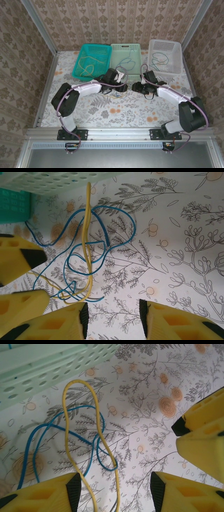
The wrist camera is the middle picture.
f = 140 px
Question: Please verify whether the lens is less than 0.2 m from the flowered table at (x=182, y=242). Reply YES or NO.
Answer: YES

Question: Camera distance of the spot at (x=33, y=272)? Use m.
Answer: 0.283 m

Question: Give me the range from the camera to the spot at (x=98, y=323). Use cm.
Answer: 19.8 cm

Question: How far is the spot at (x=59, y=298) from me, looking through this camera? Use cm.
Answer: 24.2 cm

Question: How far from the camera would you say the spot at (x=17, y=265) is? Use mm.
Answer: 139 mm

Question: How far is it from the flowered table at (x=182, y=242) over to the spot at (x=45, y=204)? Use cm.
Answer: 23.3 cm

